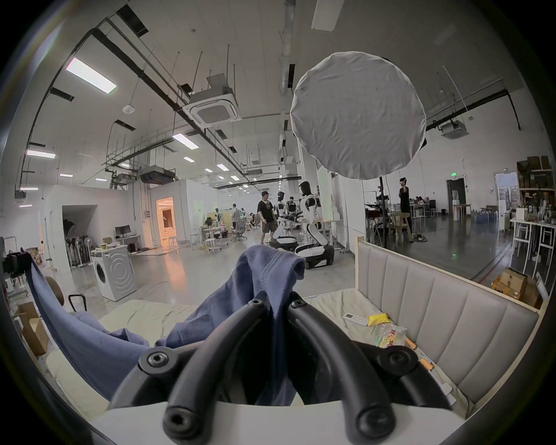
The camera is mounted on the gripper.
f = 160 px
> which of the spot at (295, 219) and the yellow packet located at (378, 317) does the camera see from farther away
the spot at (295, 219)
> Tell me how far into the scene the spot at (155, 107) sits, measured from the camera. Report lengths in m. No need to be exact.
approximately 3.6 meters
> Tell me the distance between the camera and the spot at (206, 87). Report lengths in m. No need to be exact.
approximately 3.6 meters
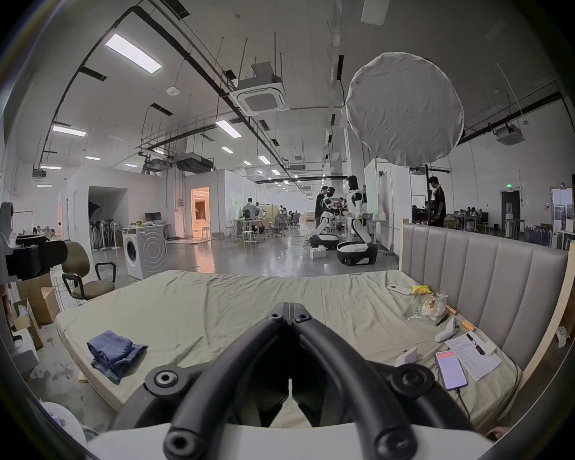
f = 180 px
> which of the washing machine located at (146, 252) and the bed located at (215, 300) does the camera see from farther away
the washing machine
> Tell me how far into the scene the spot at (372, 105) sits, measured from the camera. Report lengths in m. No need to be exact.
approximately 0.9 meters
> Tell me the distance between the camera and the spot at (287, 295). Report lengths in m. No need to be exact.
approximately 1.0 meters
